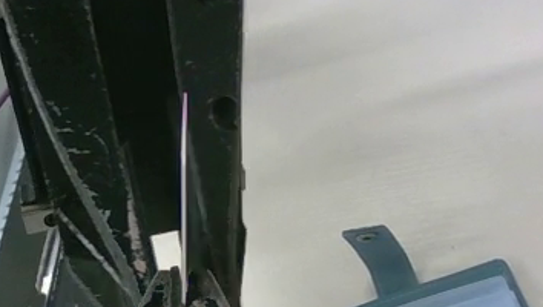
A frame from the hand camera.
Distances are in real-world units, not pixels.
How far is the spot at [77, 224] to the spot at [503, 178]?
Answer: 242mm
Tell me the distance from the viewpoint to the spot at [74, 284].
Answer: 411mm
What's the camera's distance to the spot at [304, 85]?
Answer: 457mm
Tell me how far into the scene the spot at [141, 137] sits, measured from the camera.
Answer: 190mm
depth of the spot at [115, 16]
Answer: 176mm
